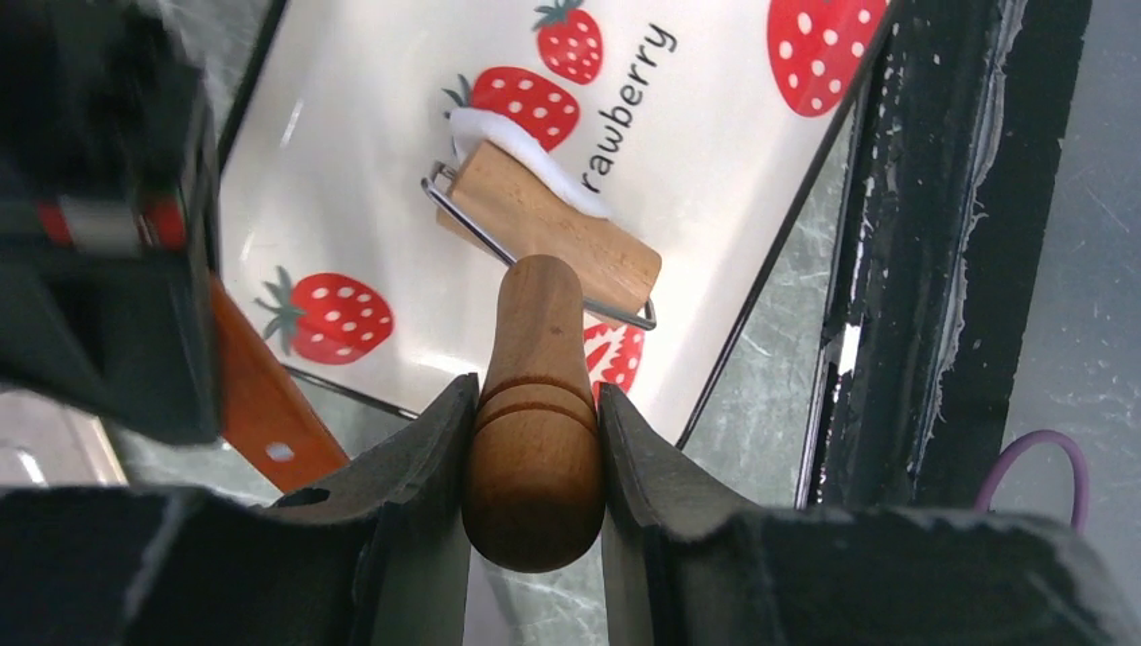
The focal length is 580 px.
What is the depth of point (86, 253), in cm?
10.6
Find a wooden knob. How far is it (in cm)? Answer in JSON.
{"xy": [533, 485], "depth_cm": 8.2}
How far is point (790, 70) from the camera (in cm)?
30.2
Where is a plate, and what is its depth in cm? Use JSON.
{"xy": [678, 97], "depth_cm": 29.6}
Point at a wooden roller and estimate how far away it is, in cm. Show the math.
Location: (497, 191)
Endpoints: (459, 170), (648, 296)
Size in the image = √((648 − 459)² + (296 − 170)²) = 227 px
Real size ≈ 9.4 cm
Depth = focal length × real size ÷ size in the image = 580 × 9.4 ÷ 227 = 24.0 cm
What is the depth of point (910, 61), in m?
0.31
